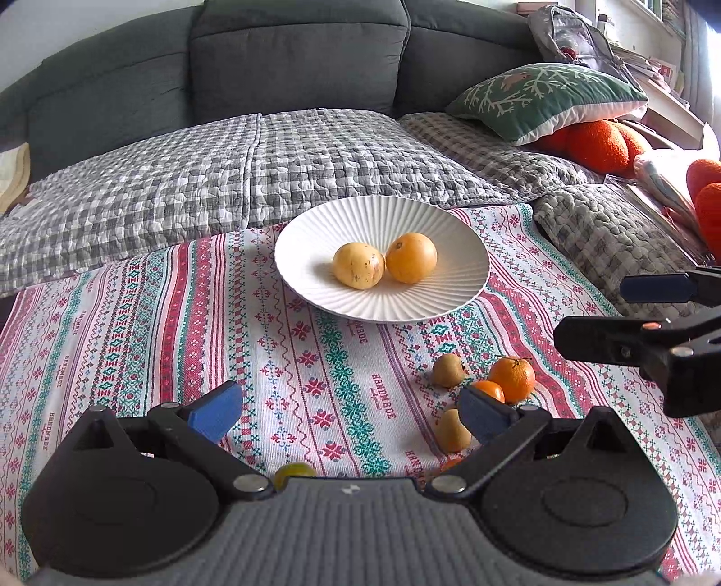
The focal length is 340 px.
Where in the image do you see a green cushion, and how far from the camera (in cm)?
(545,99), 43.9 cm

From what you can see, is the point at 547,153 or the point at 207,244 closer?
the point at 207,244

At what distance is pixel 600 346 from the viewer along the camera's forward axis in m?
0.103

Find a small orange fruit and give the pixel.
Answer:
(489,390)

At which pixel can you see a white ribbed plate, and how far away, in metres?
(383, 221), 0.384 metres

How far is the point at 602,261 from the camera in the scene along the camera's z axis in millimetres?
340

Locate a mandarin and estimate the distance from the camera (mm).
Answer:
(514, 379), 222 mm

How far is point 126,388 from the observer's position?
23.9 cm

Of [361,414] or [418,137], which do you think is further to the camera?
[418,137]

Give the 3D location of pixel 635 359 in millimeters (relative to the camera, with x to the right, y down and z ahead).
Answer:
(101, 18, 86)

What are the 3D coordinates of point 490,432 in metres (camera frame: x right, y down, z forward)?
(0.049, 0.043, 0.105)

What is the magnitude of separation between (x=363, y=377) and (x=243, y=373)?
0.311 feet

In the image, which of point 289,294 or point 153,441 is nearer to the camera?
point 153,441

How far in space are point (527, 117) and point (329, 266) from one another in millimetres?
465

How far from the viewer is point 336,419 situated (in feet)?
0.771

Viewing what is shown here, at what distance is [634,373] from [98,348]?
0.538 m

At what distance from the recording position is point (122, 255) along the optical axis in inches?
14.33

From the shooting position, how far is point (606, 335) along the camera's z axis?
0.329 ft

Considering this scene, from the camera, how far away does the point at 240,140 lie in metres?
0.557

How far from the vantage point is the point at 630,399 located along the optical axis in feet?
0.728

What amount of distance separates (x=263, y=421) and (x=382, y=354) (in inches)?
4.32

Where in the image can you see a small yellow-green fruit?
(293, 473)

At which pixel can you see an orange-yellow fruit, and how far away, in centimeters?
(411,257), 31.0 centimeters
